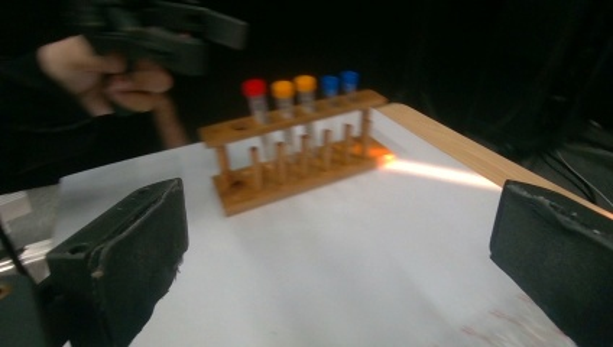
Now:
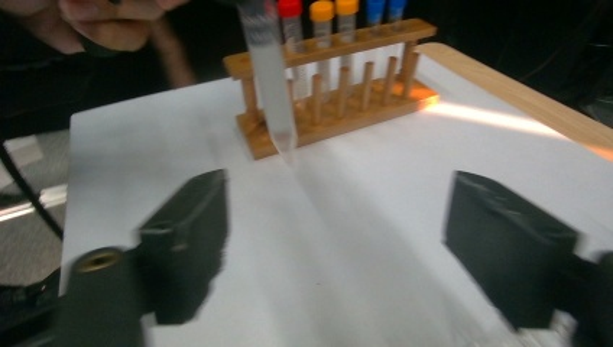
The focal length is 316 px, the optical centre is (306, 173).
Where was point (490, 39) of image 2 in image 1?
[460, 94]
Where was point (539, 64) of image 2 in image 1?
[506, 115]
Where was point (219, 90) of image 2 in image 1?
[199, 152]
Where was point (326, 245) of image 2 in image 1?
[284, 295]
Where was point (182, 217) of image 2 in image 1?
on the gripper
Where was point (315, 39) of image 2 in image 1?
[280, 111]
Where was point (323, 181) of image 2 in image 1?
[286, 235]
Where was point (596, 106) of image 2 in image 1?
[564, 151]
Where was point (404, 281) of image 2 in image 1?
[352, 327]
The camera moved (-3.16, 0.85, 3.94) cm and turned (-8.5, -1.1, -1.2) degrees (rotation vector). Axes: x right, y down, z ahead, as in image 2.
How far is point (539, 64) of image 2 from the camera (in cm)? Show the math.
Match in image 1: (506, 115)
Lens distortion: small
Corrected for the turn = (506, 115) rotated by (8.5, 1.1, 1.2) degrees = (524, 68)
Disparity in x = 524 − 539 = -15 px
Pixels from centre = 524 − 306 = 218 px
Depth = (focal length × move right − pixels from centre × move ahead) ÷ disparity = (316 × (-3.16) − 218 × 3.94) ÷ (-15) = (-998.56 − 858.92) ÷ (-15) = -1857.48 ÷ (-15) = 123.8 cm
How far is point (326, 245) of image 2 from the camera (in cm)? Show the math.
Match in image 1: (284, 295)
Lens distortion: small
Corrected for the turn = (284, 295) rotated by (8.5, 1.1, 1.2) degrees = (289, 243)
Disparity in x = 289 − 326 = -37 px
Pixels from centre = 289 − 306 = -17 px
Depth = (focal length × move right − pixels from centre × move ahead) ÷ disparity = (316 × (-3.16) − (-17) × 3.94) ÷ (-37) = (-998.56 − (-66.98)) ÷ (-37) = -931.58 ÷ (-37) = 25.2 cm
